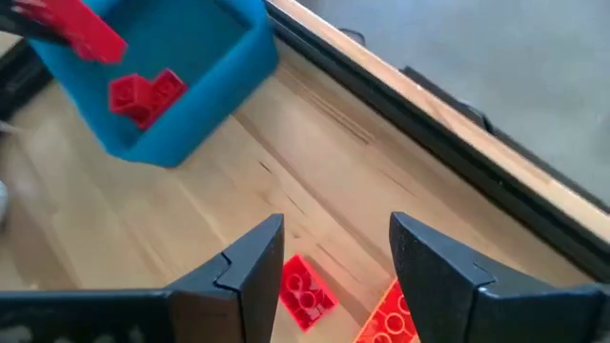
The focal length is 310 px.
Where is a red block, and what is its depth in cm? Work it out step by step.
Position in the image: (308, 298)
Edge pixels: (285, 304), (319, 278)
Size in the image = √((319 − 285)² + (304 − 278)²) = 43 px
Physical size ≈ 3.3 cm
Depth = focal length × physical size ÷ size in the image = 310 × 3.3 ÷ 43 = 23.8 cm
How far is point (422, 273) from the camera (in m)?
0.081
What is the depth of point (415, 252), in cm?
8.5
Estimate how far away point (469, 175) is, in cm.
24.5
